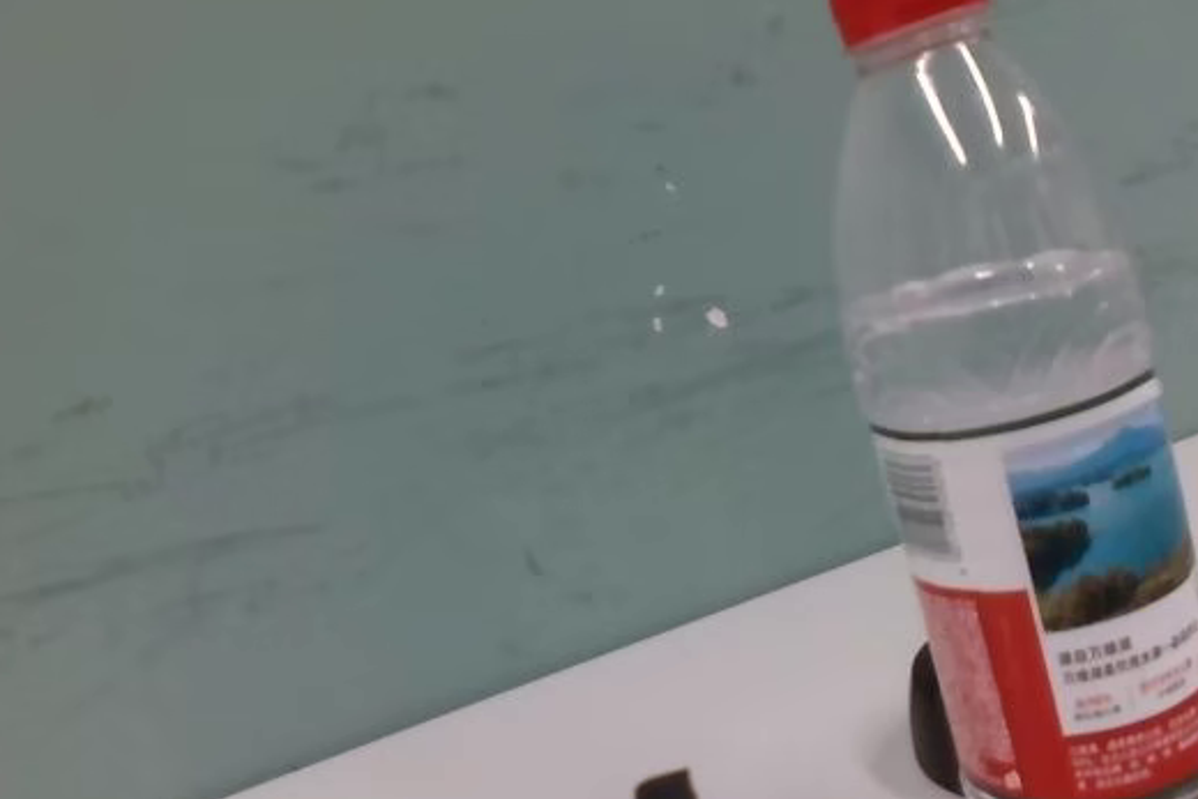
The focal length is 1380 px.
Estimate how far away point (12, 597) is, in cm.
51.9
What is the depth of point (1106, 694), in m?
0.296
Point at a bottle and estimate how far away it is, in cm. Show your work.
Pixel: (989, 293)
Opposite edges: (869, 420), (1150, 360)
Size in the image = √((1150 − 869)² + (420 − 360)²) = 287 px
Physical size ≈ 6.0 cm
Distance from the camera = focal length × physical size ÷ size in the image = 1380 × 6.0 ÷ 287 = 28.9 cm
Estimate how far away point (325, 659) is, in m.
0.558
